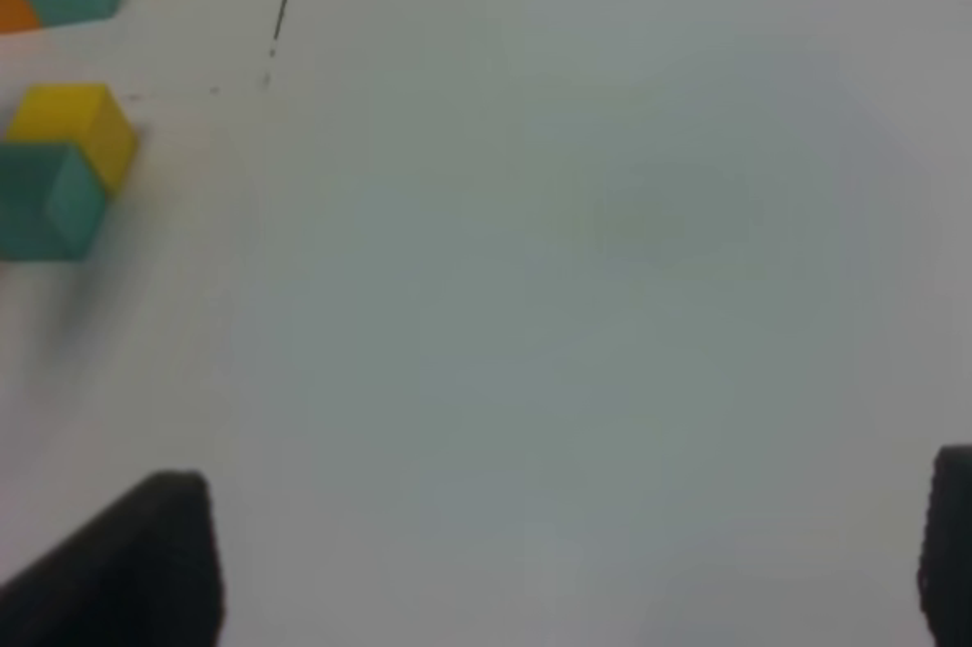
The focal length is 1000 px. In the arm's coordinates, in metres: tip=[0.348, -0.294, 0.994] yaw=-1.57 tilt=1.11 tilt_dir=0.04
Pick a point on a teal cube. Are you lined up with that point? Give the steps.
Teal cube: pixel (53, 195)
Going straight down, the gripper lands: below the image
Gap right in the image ≈ -0.208 m
Gap up in the image ≈ 0.246 m
Image right, in the arm's axes = (cos(yaw), sin(yaw)) = (cos(-1.57), sin(-1.57)) = (0.001, -1.000)
Image up, in the arm's axes = (-sin(yaw), cos(yaw)) = (1.000, 0.001)
Move = gap right × image right + gap up × image up = -0.208 × (0.001, -1.000) + 0.246 × (1.000, 0.001) = (0.246, 0.208) m
Goal = tip + move = (0.348, -0.294) + (0.246, 0.208) = (0.594, -0.086) m
Length of the move = √(0.246² + 0.208²) = 0.322 m
Lined up (within 0.02 m)? 0.322 ≥ 0.02, so no
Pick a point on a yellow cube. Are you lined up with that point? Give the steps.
Yellow cube: pixel (82, 115)
Going straight down, the gripper lands: below the image
Gap right in the image ≈ -0.205 m
Gap up in the image ≈ 0.290 m
Image right, in the arm's axes = (cos(yaw), sin(yaw)) = (cos(-1.57), sin(-1.57)) = (0.001, -1.000)
Image up, in the arm's axes = (-sin(yaw), cos(yaw)) = (1.000, 0.001)
Move = gap right × image right + gap up × image up = -0.205 × (0.001, -1.000) + 0.290 × (1.000, 0.001) = (0.290, 0.205) m
Goal = tip + move = (0.348, -0.294) + (0.290, 0.205) = (0.638, -0.089) m
Length of the move = √(0.290² + 0.205²) = 0.355 m
Lined up (within 0.02 m)? 0.355 ≥ 0.02, so no
